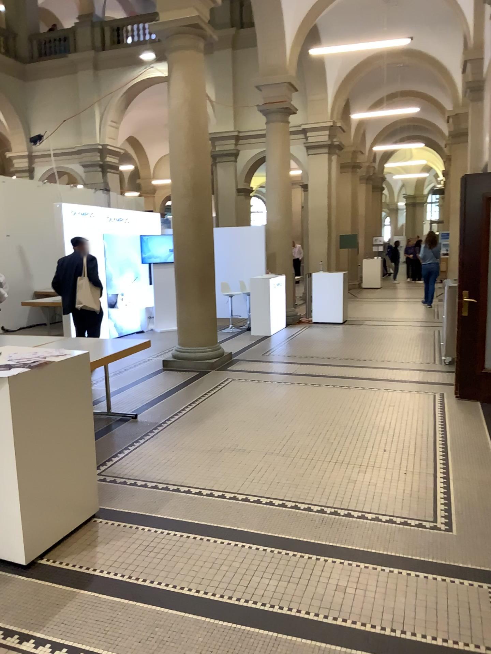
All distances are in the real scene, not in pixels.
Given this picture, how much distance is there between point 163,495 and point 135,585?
922 mm

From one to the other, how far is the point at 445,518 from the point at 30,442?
90.5 inches

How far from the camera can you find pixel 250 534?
2988 mm

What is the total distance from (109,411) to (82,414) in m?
1.93

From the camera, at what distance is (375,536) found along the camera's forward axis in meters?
2.94

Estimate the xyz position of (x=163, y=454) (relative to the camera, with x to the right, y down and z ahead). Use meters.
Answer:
(-0.63, 0.99, 4.14)

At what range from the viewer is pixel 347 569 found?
264 cm

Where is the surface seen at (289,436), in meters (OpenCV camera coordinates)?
(0.35, 0.91, 4.44)

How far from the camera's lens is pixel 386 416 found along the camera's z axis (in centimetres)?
480

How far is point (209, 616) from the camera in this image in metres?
2.35

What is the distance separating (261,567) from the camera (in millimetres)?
2680

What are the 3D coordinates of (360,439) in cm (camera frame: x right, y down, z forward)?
(90, 91, 432)

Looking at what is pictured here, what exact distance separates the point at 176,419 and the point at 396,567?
2.69 metres

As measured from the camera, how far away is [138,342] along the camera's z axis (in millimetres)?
4848

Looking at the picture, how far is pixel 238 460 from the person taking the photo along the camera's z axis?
4.02 meters

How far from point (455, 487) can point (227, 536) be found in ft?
4.99

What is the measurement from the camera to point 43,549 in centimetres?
285
